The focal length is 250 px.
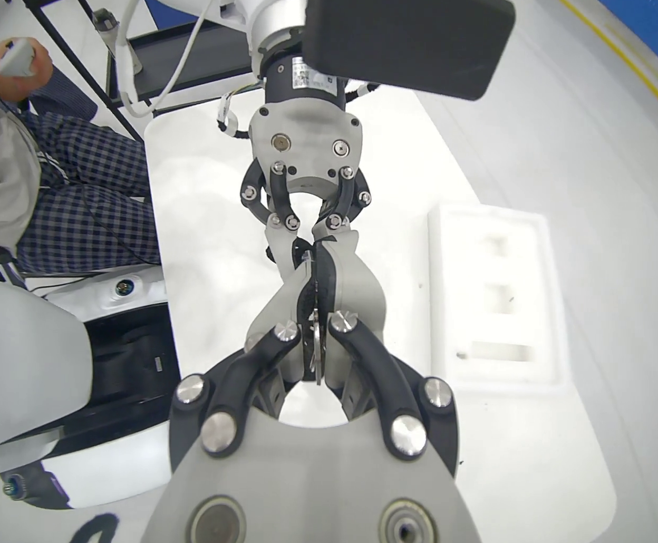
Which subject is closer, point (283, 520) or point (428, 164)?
point (283, 520)

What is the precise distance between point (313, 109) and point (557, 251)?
1.48 meters

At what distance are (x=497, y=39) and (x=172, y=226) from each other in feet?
1.65

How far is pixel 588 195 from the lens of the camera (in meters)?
1.25

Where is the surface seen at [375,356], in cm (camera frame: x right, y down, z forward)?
(1.3, 2.6, 7.7)

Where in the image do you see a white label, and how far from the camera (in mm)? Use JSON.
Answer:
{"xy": [304, 75], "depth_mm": 147}

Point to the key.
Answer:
[317,355]

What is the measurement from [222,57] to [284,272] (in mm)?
1057

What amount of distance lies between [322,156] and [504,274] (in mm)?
408

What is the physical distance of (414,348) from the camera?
416 millimetres

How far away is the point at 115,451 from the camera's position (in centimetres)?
55.2

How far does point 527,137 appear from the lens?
1.32 meters

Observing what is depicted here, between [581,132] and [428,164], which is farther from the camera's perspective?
[581,132]

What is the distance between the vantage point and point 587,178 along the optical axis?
127.6 cm

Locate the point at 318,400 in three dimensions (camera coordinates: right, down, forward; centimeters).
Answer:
(-1.8, 19.8, 39.0)

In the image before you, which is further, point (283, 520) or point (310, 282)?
point (310, 282)

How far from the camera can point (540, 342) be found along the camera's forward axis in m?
0.39

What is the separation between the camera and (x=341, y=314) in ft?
0.30

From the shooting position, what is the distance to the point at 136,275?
2.144 feet
